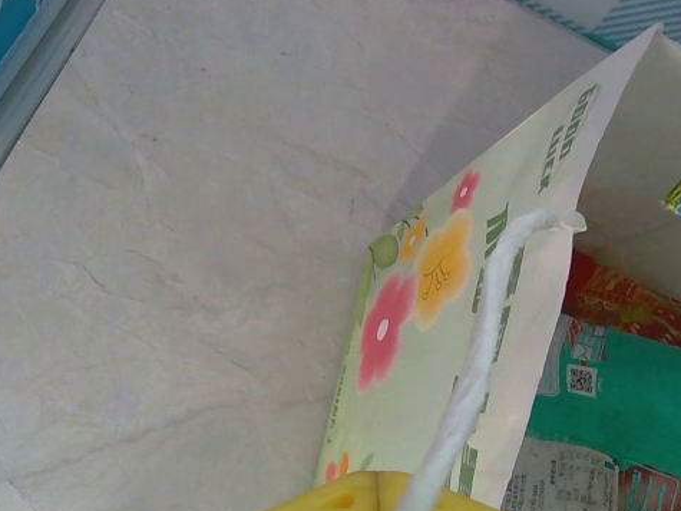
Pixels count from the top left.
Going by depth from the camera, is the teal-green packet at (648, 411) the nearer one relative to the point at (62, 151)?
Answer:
yep
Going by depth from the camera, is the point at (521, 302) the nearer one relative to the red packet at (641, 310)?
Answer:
yep
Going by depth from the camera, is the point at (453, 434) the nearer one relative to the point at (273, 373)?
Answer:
yep
